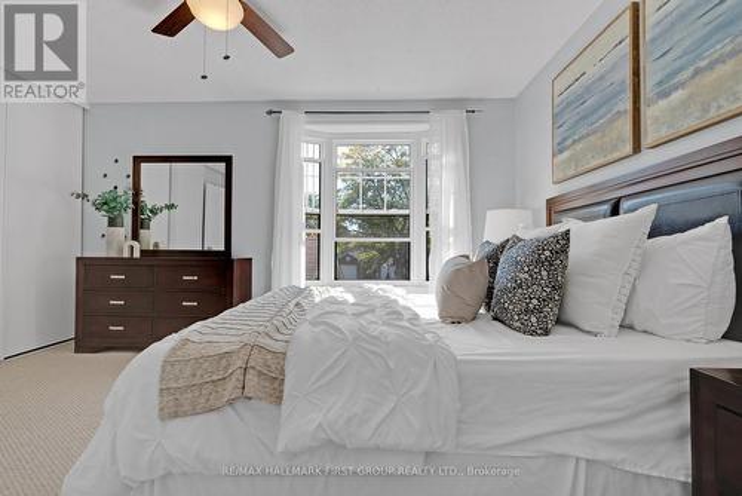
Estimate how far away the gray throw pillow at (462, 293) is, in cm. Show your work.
Edges: (462, 254), (462, 323)
True size ≈ 28.4 cm
Apparent size = 323 - 254 = 69 px
Focal length ≈ 460 px
Depth = focal length · true size / apparent size = 460 · 28.4 / 69 = 189.3 cm
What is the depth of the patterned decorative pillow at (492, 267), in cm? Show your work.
Edges: (517, 235), (484, 309)
True size ≈ 40.3 cm
Apparent size = √((517 - 484)² + (309 - 235)²) = 81 px
Depth = focal length · true size / apparent size = 460 · 40.3 / 81 = 228.9 cm
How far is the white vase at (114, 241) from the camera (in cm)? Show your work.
Edges: (115, 226), (115, 256)
True size ≈ 27.5 cm
Apparent size = 256 - 226 = 30 px
Depth = focal length · true size / apparent size = 460 · 27.5 / 30 = 421.7 cm
